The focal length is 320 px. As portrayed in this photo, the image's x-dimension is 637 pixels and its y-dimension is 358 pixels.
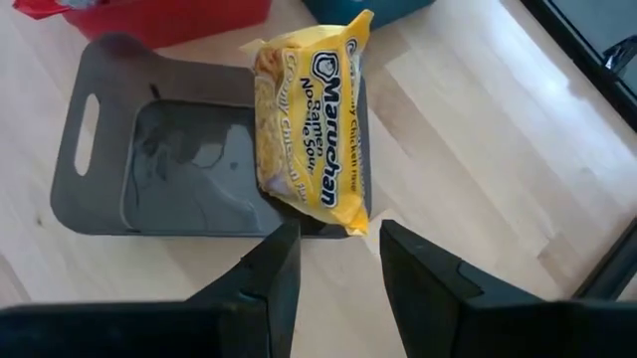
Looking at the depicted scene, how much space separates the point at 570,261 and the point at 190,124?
1.360ft

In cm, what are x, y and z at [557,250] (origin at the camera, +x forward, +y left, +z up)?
(34.2, -25.9, -7.6)

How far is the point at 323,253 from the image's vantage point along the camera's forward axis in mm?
289

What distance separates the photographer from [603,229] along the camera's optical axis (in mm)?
362

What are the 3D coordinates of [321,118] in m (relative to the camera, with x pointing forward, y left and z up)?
(0.200, -0.003, 0.037)

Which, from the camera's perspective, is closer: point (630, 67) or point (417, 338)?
point (417, 338)

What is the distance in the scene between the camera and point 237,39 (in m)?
0.326

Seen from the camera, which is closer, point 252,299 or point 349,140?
point 252,299

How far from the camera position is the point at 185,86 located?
0.927 ft

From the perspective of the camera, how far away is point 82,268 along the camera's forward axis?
0.246 m

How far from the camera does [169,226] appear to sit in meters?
0.267

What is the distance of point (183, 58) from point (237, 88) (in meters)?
0.072

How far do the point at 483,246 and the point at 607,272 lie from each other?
5.51 inches

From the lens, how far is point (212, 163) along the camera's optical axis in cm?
28.8

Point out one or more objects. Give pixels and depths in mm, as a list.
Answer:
- grey tray (149, 149): 280 mm

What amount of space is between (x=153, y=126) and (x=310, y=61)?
170 millimetres

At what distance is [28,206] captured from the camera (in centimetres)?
24.9

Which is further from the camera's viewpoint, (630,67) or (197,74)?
(630,67)
